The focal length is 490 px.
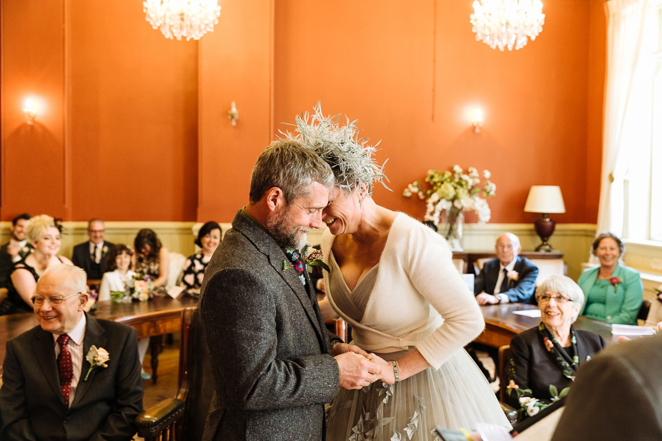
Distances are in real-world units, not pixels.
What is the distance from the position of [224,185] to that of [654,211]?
4.95 metres

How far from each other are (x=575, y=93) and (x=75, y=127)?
253 inches

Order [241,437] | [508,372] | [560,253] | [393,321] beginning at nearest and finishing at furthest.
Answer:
1. [241,437]
2. [393,321]
3. [508,372]
4. [560,253]

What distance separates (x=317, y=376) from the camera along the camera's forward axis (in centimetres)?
136

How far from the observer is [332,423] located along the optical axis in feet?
6.22

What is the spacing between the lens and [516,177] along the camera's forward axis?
645 centimetres

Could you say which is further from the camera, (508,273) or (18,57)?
(18,57)

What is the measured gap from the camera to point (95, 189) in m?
6.21

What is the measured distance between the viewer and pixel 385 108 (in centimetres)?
621

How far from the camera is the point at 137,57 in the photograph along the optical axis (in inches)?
243

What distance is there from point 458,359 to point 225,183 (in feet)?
14.6

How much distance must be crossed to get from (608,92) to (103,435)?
20.3ft

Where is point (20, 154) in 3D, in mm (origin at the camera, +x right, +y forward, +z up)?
(-3873, 6137, 828)

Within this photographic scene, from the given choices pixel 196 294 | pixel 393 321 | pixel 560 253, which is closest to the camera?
pixel 393 321

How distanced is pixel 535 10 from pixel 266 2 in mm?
2965

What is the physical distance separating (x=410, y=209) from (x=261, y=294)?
5153 mm

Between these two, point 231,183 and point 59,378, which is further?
point 231,183

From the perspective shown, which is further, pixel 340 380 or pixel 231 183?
pixel 231 183

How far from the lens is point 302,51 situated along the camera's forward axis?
612 cm

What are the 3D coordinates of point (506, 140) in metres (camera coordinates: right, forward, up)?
(2.28, 6.41, 1.04)

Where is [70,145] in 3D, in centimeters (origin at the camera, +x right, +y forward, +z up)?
(-325, 616, 93)

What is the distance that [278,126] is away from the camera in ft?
20.1

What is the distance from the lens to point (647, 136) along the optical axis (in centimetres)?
569
